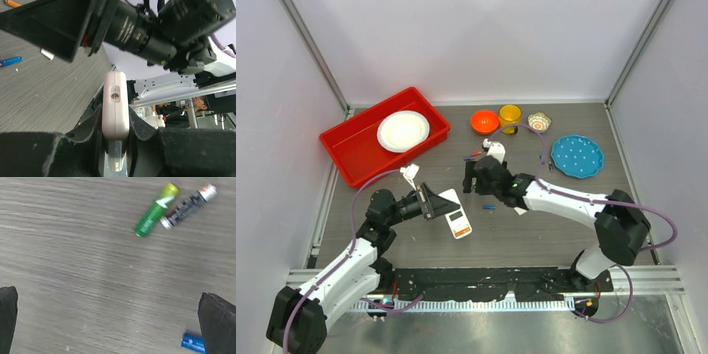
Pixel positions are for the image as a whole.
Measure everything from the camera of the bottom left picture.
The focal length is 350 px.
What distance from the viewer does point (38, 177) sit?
0.28 meters

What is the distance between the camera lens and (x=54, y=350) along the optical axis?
283 mm

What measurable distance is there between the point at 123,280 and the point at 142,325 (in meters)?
0.04

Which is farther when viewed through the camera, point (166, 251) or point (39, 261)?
point (39, 261)

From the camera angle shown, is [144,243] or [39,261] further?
[39,261]

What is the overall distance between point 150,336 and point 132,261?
58 mm

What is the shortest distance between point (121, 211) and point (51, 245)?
0.213 feet

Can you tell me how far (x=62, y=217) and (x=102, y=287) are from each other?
65 millimetres

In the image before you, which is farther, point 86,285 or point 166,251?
point 86,285

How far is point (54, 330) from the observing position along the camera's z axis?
28.2cm

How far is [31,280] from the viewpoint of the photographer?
0.943 ft

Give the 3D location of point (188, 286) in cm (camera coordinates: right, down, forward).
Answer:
(5.0, 1.5, 24.7)

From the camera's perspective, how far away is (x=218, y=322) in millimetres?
126

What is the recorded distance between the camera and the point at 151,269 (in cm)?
25.6

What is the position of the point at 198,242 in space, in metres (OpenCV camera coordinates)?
(0.057, -0.016, 0.244)

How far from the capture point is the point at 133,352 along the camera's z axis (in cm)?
26.2

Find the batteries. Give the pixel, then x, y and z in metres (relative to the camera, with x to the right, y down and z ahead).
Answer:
(155, 209), at (0.026, -0.040, 0.244)

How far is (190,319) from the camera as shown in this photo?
24.8 cm
